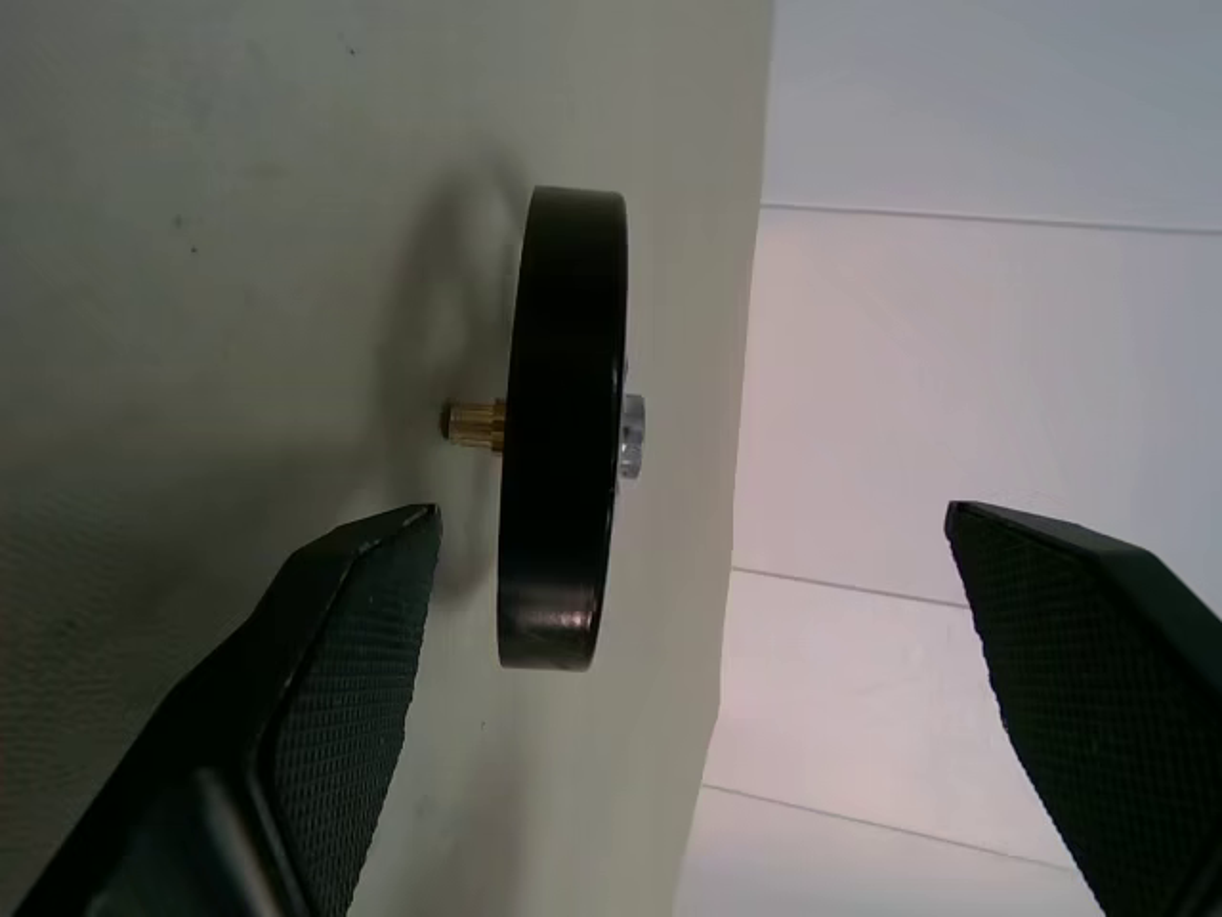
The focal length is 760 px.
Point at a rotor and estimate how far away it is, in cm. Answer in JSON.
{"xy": [564, 428], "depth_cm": 10.8}
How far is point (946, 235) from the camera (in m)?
0.615
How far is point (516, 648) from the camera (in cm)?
12.3
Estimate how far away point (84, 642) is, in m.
0.076
